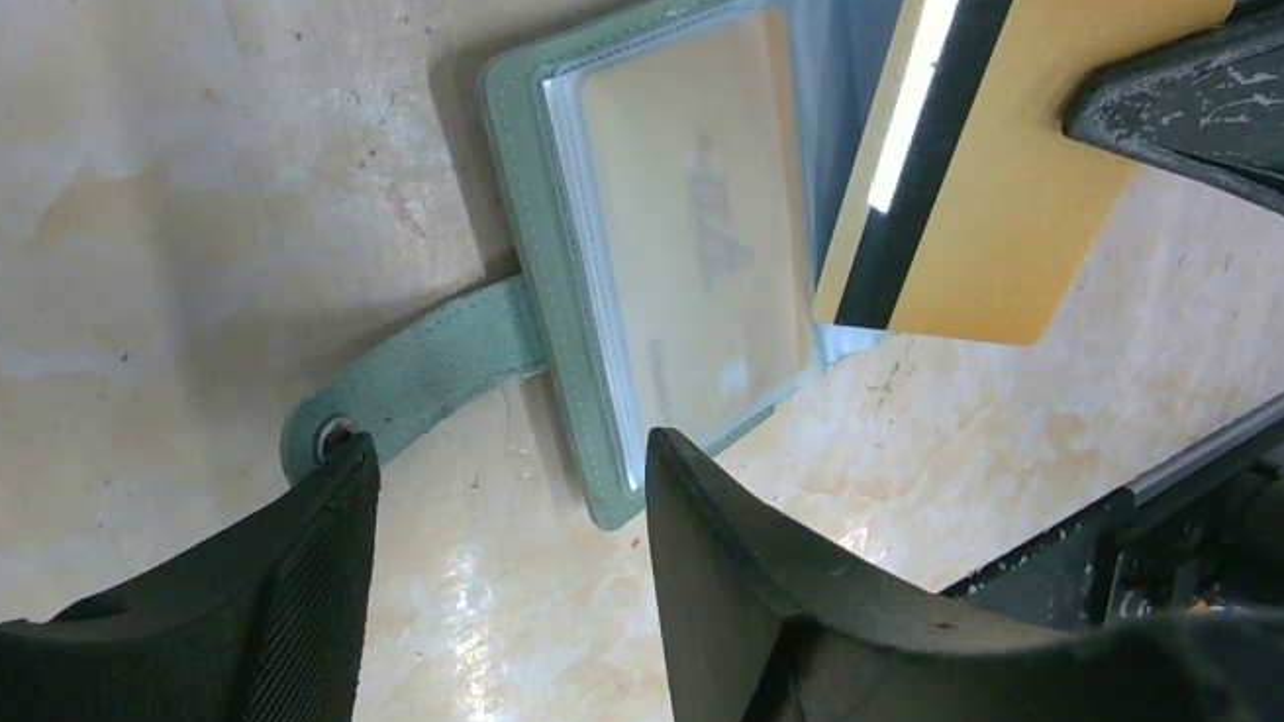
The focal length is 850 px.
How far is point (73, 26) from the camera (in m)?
0.120
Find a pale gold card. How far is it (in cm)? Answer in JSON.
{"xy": [691, 128], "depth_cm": 16.6}
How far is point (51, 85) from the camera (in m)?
0.121
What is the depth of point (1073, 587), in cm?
34.5
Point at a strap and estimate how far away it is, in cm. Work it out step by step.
Position in the image: (465, 350)
Opposite edges: (282, 462), (533, 313)
Size in the image = √((533 - 282)² + (462 - 313)²) = 292 px
Physical size ≈ 5.6 cm
Distance = focal length × physical size / size in the image = 850 × 5.6 / 292 = 16.3 cm
